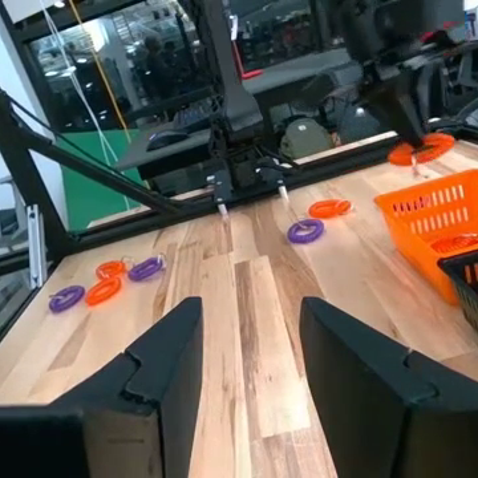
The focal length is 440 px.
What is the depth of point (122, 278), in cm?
61.4
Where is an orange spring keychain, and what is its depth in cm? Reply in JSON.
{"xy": [108, 287], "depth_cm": 58.9}
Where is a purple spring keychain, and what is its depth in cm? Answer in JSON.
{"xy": [306, 231], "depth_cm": 56.2}
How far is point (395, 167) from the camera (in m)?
0.683
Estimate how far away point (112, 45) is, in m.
2.986
